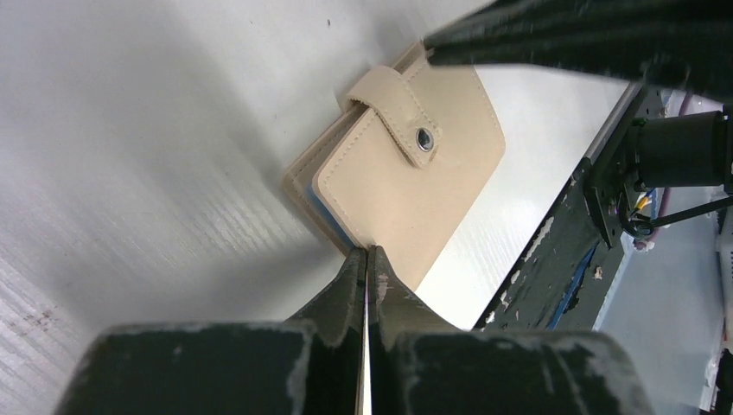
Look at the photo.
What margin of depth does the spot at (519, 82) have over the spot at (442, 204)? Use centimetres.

~7.2 centimeters.

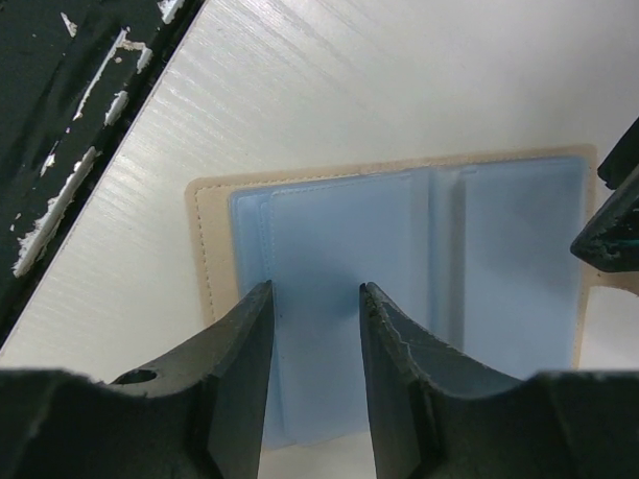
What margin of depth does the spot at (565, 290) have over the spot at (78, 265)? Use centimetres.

~4.4 centimeters.

